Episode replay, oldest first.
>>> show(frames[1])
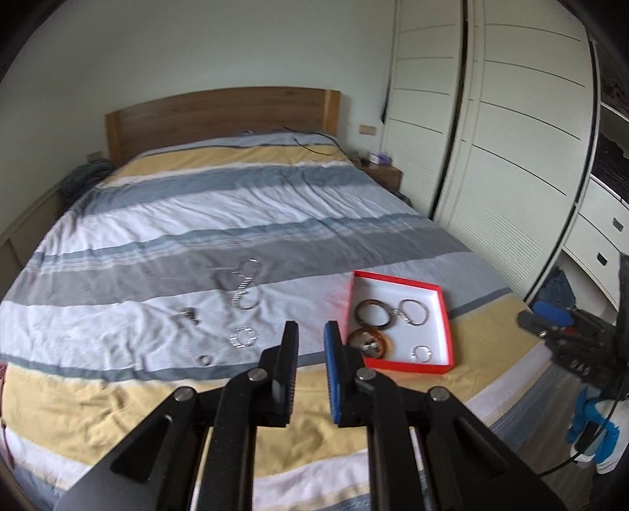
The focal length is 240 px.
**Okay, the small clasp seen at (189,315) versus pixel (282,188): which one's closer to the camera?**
Pretty sure it's the small clasp seen at (189,315).

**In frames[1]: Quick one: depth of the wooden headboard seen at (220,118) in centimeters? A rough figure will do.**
Maybe 143 cm.

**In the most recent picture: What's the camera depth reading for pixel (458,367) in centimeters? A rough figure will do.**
Roughly 37 cm from the viewpoint.

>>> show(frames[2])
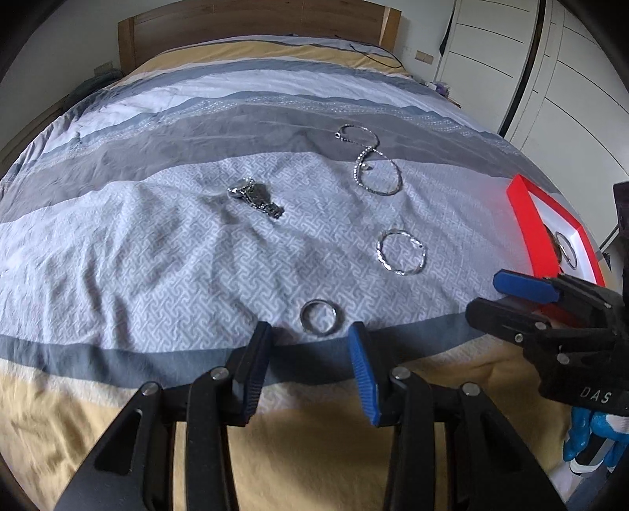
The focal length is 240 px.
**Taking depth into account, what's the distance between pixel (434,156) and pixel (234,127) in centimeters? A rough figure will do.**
It's about 26 cm.

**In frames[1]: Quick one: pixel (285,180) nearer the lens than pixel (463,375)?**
no

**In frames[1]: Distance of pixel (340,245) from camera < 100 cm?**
yes

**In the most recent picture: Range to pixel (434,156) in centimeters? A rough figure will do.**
It's 27 cm away.

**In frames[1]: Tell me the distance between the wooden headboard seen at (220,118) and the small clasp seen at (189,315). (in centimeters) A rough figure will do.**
Looks like 159 cm.

